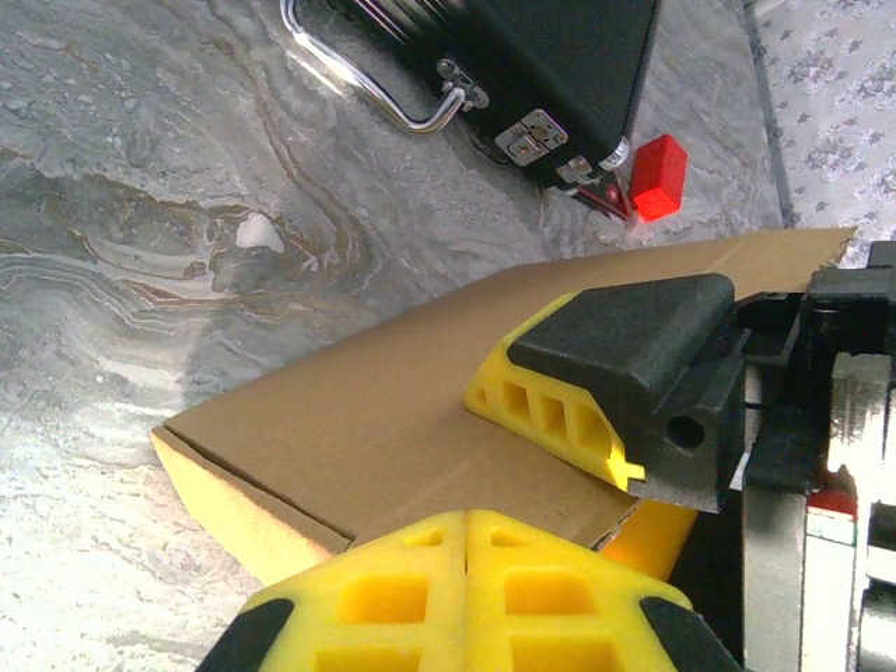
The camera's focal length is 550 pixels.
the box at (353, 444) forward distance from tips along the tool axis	5.3 centimeters
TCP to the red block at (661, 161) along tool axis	37.3 centimeters
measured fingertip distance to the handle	26.5 centimeters
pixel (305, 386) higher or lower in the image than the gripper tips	higher
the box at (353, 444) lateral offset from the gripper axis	3.0 centimeters to the left
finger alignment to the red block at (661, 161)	15.4 centimeters to the right, 1.2 centimeters up
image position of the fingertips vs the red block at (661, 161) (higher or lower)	lower
